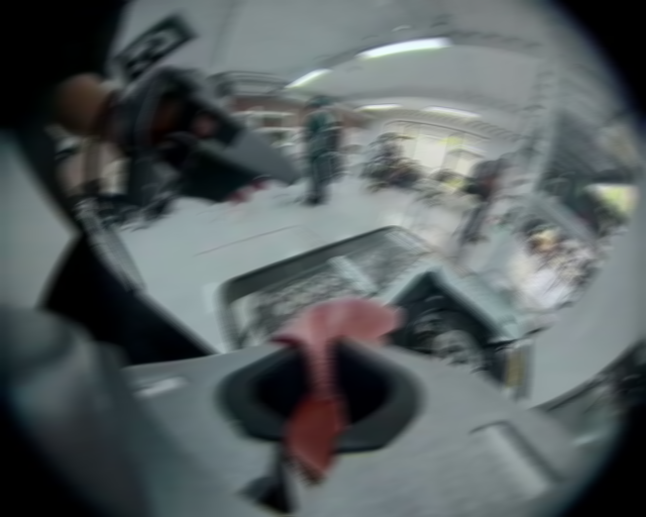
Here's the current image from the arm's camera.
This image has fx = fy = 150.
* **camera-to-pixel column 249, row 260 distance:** 1.32 m.
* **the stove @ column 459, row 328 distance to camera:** 0.16 m.
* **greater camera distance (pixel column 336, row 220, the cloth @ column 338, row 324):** Pixel column 336, row 220.
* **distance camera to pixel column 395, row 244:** 0.50 m.
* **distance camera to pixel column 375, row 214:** 2.44 m.
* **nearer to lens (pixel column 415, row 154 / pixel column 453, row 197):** Pixel column 453, row 197.
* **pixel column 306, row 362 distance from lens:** 0.09 m.
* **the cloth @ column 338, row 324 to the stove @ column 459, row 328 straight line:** 0.19 m.
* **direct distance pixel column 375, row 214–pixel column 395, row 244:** 2.15 m.
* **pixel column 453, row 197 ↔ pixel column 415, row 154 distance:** 3.96 m.
